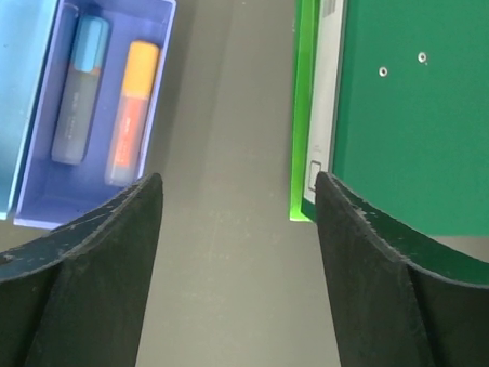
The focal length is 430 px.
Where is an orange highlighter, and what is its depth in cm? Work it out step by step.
Position in the image: (142, 62)
Opposite edges: (118, 185), (145, 43)
Size in pixels = √((145 - 118)² + (185 - 43)²) = 145 px
Actual size ≈ 11.8 cm
Depth = focal length × actual size / size in pixels = 430 × 11.8 / 145 = 35.0 cm
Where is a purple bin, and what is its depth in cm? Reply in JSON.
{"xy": [57, 192], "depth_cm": 34.5}
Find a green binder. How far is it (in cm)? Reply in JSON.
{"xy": [457, 80], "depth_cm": 31.7}
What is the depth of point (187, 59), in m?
0.366
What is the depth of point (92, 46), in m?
0.337
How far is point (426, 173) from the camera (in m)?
0.310
